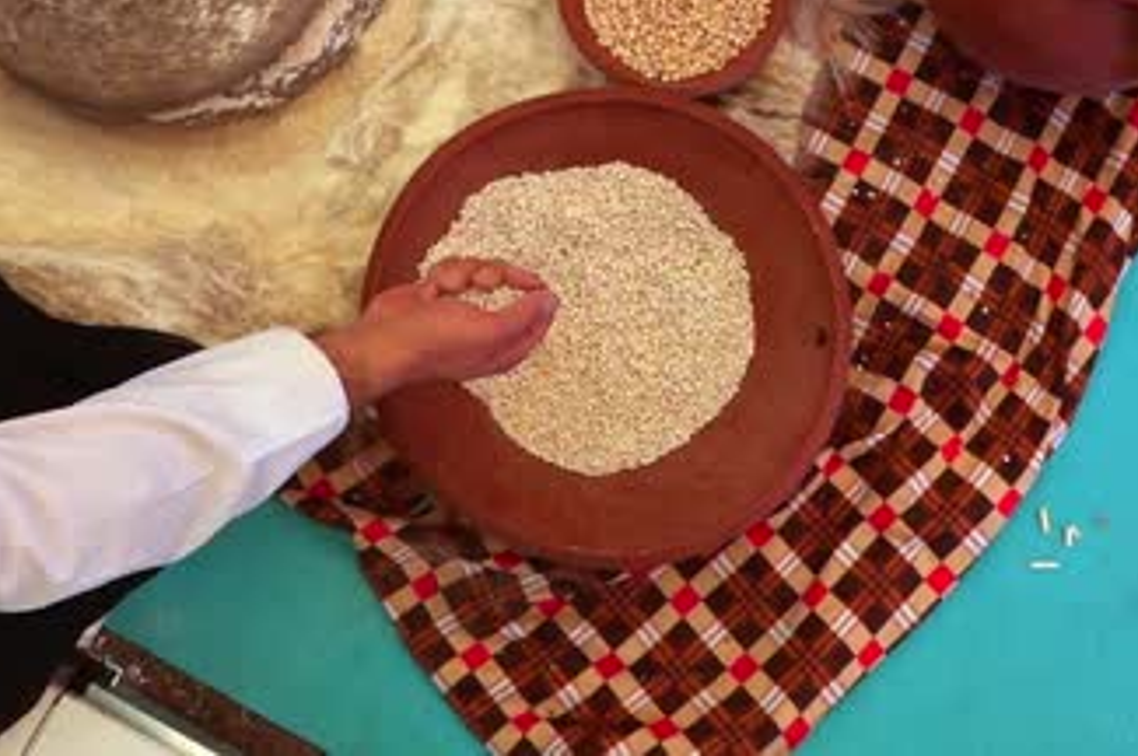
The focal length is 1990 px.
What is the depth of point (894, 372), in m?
1.618
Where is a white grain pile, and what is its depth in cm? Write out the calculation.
Pixel: (614, 313)
Edge pixels: (569, 169), (660, 456)
Size in pixels = √((660 - 569)² + (456 - 169)²) = 301 px
Real size ≈ 24.0 cm
Distance from the camera = focal length · real size / size in pixels = 1990 · 24.0 / 301 = 158.7 cm
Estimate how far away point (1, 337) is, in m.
1.486
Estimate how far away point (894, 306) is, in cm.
162.9
